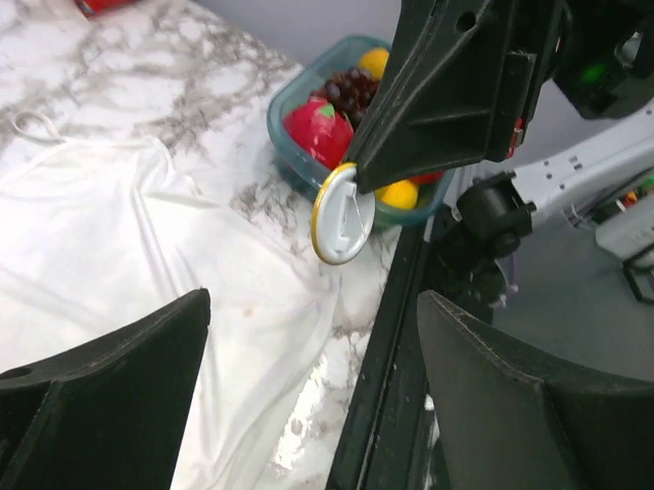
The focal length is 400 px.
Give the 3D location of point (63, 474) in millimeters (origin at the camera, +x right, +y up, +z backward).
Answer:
(-48, -40, -71)

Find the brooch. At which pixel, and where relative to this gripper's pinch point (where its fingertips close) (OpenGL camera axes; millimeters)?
(342, 214), offset (12, 33, -16)

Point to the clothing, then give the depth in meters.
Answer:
[113,246], 0.404 meters

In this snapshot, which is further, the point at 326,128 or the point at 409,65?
the point at 326,128

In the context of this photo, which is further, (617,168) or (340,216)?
(617,168)

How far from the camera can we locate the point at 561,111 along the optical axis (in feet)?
2.231

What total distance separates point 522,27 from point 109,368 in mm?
210

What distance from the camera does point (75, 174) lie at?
1.405 feet

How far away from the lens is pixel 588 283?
687 mm

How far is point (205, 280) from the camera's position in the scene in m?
0.424

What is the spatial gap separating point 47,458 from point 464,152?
194 millimetres

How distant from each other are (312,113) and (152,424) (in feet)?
1.461

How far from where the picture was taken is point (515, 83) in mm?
183

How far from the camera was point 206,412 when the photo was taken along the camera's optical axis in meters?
0.356

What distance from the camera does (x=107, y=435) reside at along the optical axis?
0.270 feet

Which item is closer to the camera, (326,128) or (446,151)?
(446,151)

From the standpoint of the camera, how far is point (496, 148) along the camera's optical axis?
0.655 ft

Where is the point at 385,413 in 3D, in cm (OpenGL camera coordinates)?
(6.0, -17.5, -42.5)

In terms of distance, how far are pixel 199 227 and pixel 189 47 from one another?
335 mm
